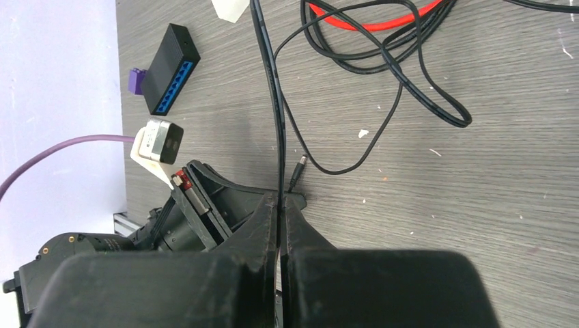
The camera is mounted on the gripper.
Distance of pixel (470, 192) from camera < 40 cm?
Yes
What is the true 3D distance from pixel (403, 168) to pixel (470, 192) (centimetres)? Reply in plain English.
Going straight from pixel (403, 168) to pixel (470, 192) covers 5.3 cm.
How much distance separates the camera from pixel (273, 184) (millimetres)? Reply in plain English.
From the viewpoint of this photo, pixel (273, 184) is 352 mm away.
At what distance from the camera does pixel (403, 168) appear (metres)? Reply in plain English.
Pixel (403, 168) is at a depth of 0.248 m.
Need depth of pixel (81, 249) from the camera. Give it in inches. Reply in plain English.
Pixel (81, 249) lies at roughly 8.6 in from the camera.
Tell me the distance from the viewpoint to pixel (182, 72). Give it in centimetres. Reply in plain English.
Along the camera's viewing axis, pixel (182, 72) is 44.4 cm out.
